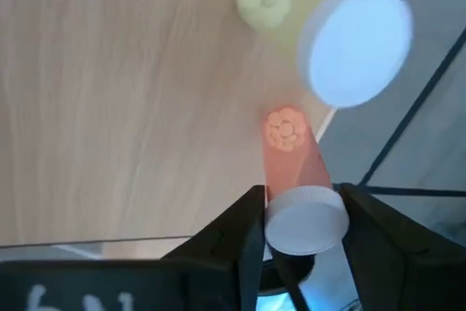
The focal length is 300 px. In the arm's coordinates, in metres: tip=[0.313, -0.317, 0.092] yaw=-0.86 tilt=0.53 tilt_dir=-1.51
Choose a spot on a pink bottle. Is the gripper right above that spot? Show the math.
Pink bottle: at (292, 163)
Going straight down, the gripper lands at: (299, 196)
Gap right in the picture ≈ -0.001 m
Gap up in the picture ≈ 0.013 m
Picture right, in the arm's axes = (cos(yaw), sin(yaw)) = (cos(-0.86), sin(-0.86)) = (0.652, -0.758)
Picture up, in the arm's axes = (-sin(yaw), cos(yaw)) = (0.758, 0.652)
Move = gap right × picture right + gap up × picture up = -0.001 × (0.652, -0.758) + 0.013 × (0.758, 0.652) = (0.009, 0.009) m
Target = tip + move = (0.313, -0.317) + (0.009, 0.009) = (0.322, -0.308) m
Length of the move = √(0.009² + 0.009²) = 0.013 m
Lined up (within 0.02 m)? 0.013 < 0.02, so yes
